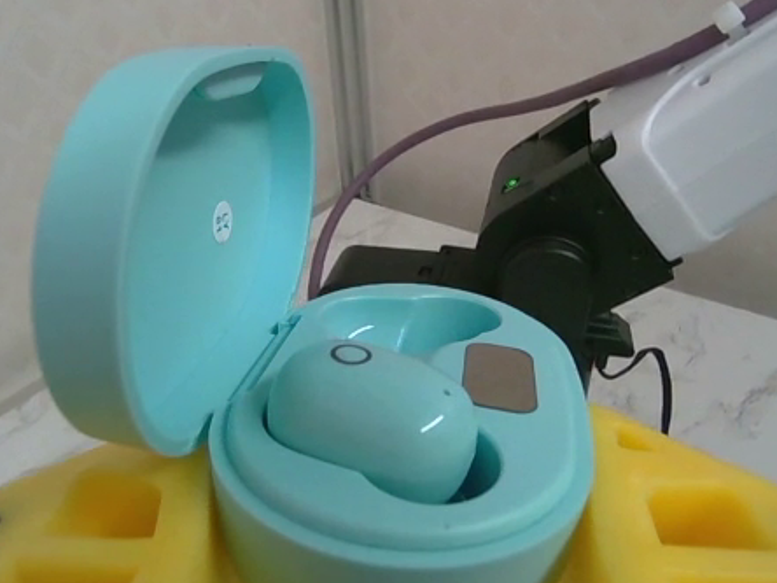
Q1. Once the photo is flipped left to right, which side of the frame holds the turquoise charging case at (174, 228), left or right?
A1. right

Q2. With the gripper at the image centre, which of its sides is less likely to bump the turquoise charging case at (174, 228), left or right?
A2. right

